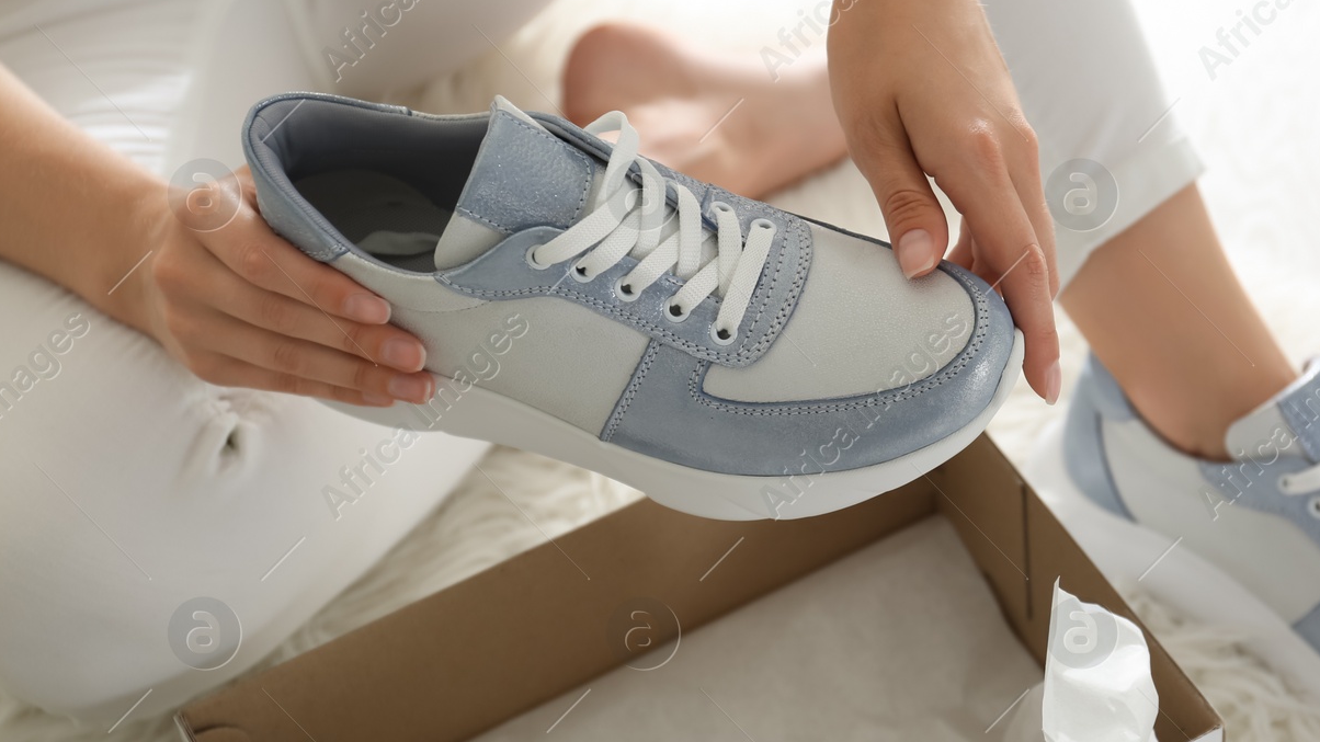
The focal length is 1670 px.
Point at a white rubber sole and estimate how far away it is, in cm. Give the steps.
Position in the image: (675, 478)
Edges: (328, 403), (965, 446)
Size in pixels = √((965 − 328)² + (446 − 403)²) = 638 px
Actual size ≈ 20.8 cm
Distance from the camera = focal length × actual size / size in pixels = 1670 × 20.8 / 638 = 54.4 cm
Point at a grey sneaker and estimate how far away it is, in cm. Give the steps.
Position in the image: (637, 309)
Edges: (248, 157), (979, 430)
Size in pixels = √((979 − 248)² + (430 − 157)²) = 780 px
Actual size ≈ 24.7 cm
Distance from the camera = focal length × actual size / size in pixels = 1670 × 24.7 / 780 = 52.9 cm
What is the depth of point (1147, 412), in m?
0.65
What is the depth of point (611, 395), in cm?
53.5
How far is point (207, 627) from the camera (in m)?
0.61
